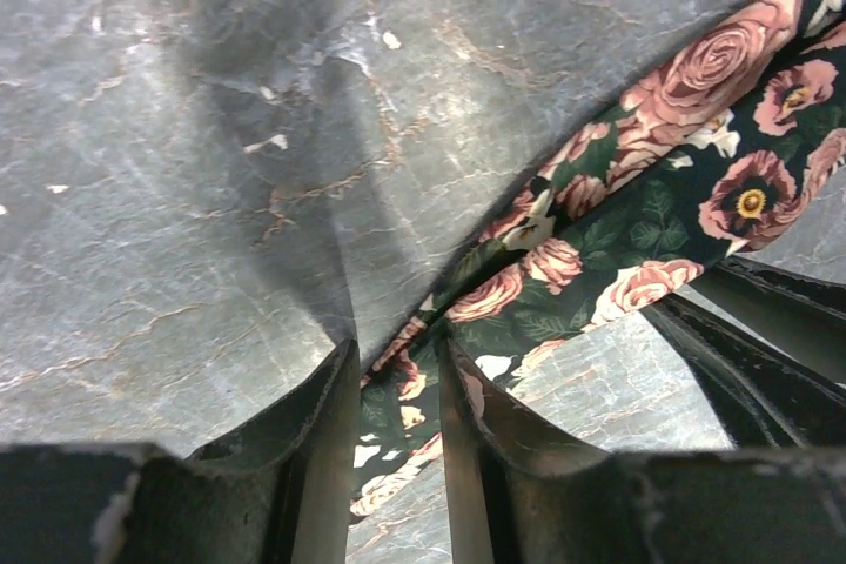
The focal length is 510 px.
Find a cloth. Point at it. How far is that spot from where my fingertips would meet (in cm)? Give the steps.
Where the fingertips would meet: at (397, 346), depth ≈ 14.9 cm
Cloth: at (684, 179), depth ≈ 11.7 cm
Forward = object depth − fingertip depth = 11.7 − 14.9 = -3.2 cm
Right of the fingertips ≈ 6.7 cm
Down from the fingertips ≈ -4.3 cm
Distance = √(forward² + right² + down²) = √((-3.2)² + 6.7² + (-4.3)²) = 8.6 cm
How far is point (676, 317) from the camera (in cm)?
13.1
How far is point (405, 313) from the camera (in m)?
0.148
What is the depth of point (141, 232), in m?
0.116
